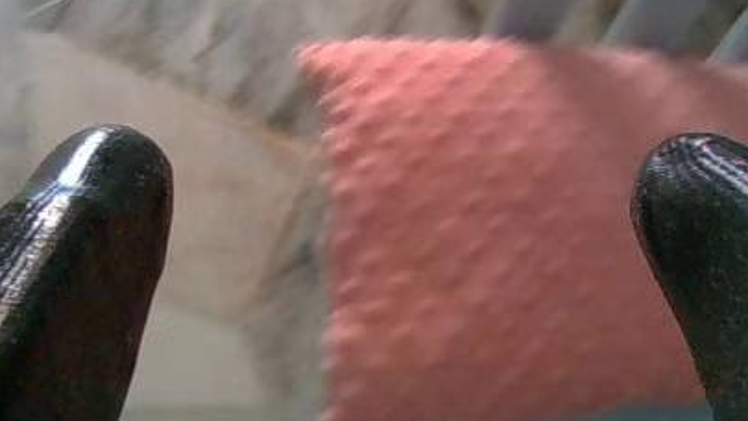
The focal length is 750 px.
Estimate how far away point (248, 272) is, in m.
0.74
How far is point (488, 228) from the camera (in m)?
0.41
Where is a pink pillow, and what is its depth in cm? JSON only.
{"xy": [495, 301], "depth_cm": 39.4}
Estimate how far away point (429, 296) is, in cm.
39.5
